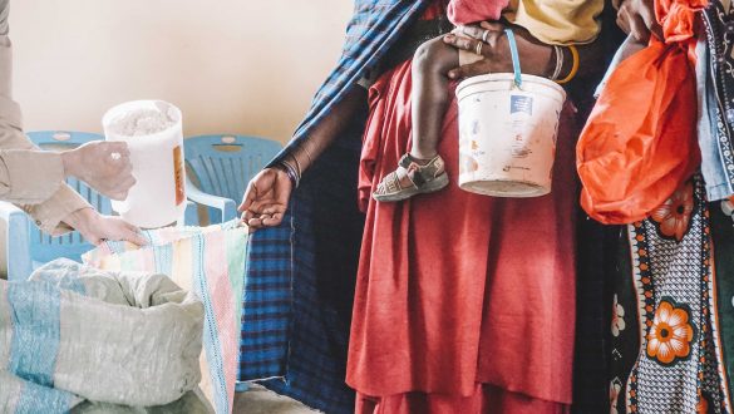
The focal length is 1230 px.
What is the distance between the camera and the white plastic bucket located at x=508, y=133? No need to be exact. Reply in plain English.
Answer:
From where the picture was taken, the white plastic bucket located at x=508, y=133 is about 230 cm away.
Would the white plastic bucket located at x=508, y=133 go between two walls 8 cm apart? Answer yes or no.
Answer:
No
